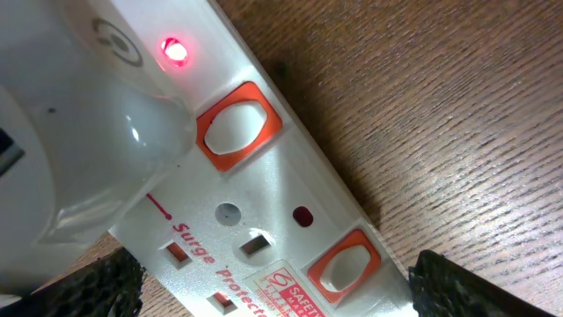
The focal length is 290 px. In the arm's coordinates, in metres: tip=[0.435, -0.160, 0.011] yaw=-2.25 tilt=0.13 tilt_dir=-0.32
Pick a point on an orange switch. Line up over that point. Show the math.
Orange switch: pixel (350, 261)
Where the gripper would land: (278, 262)
Offset right in the image ≈ 0.023 m
Offset up in the image ≈ 0.005 m
Image right, in the arm's axes = (cos(yaw), sin(yaw)) = (cos(-2.25), sin(-2.25)) = (-0.628, -0.778)
Image up, in the arm's axes = (-sin(yaw), cos(yaw)) = (0.778, -0.628)
Move = offset right · image right + offset up · image up = 0.023 · (-0.628, -0.778) + 0.005 · (0.778, -0.628) = (-0.011, -0.021) m
New position = tip + move = (0.435, -0.160) + (-0.011, -0.021) = (0.424, -0.181) m
Length of the move = √((-0.011)² + (-0.021)²) = 0.024 m
Already lined up (within 0.02 m)? 0.024 ≥ 0.02, so no
